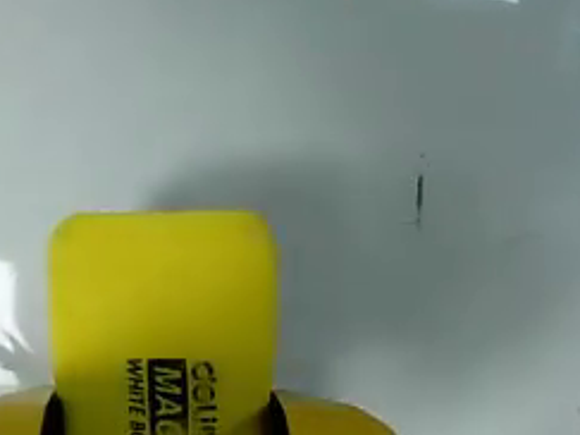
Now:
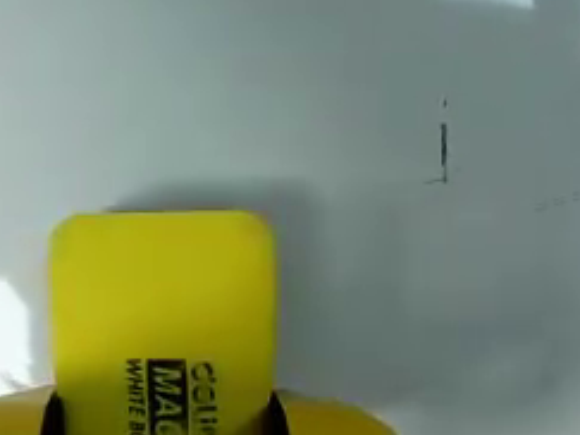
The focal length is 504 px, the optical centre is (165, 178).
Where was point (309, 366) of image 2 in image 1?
[302, 372]
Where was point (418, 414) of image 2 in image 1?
[389, 411]
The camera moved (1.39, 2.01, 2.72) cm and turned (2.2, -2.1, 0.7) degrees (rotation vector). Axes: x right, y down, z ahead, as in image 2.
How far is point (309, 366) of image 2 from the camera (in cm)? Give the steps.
In image 1: (302, 372)
Lens distortion: too large to triangulate
Depth ≈ 12.5 cm
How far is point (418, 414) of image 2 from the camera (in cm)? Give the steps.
In image 1: (389, 411)
Lens distortion: too large to triangulate
Depth ≈ 12.0 cm
